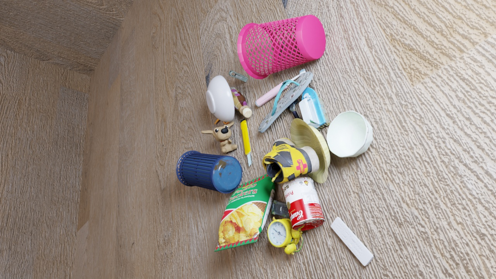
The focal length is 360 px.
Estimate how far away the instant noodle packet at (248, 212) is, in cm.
109.0
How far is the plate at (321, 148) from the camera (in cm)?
94.8
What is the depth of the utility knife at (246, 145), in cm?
125.2
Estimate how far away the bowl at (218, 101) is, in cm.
131.7
